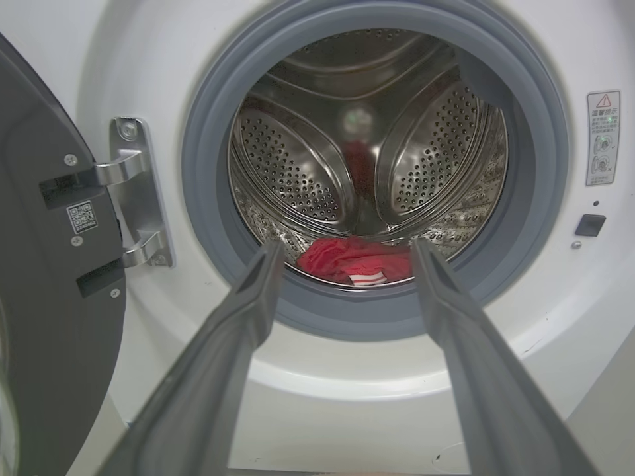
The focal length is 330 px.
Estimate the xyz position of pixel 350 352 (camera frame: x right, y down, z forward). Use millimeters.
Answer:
(40, 136, 391)

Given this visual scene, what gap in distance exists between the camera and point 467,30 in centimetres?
21.2

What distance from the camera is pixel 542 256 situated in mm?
303

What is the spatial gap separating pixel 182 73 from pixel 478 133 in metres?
0.559

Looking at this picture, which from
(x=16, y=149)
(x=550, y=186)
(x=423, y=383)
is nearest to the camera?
(x=16, y=149)

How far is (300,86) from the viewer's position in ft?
2.016

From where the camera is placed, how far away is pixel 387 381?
1.326 ft

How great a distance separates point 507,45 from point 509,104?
0.066 m

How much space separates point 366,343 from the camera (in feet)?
1.255

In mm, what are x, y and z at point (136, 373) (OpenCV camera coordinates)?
(-208, 158, 403)

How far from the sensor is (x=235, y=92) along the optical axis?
0.253 meters

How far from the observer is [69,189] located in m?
0.242

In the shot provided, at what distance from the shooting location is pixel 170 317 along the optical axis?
14.40 inches

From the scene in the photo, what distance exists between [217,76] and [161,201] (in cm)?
12.2

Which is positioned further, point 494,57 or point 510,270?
point 510,270

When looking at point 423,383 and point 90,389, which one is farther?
point 423,383

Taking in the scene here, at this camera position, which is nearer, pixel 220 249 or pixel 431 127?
pixel 220 249

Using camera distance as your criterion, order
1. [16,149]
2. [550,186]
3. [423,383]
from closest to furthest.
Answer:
[16,149] → [550,186] → [423,383]

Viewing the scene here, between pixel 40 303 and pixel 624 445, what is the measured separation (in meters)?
0.883

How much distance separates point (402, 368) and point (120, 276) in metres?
0.316

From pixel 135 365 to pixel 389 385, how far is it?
29.8 cm

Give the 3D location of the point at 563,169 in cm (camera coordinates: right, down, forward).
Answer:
(21.2, -5.9, 25.7)

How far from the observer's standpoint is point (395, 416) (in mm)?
416
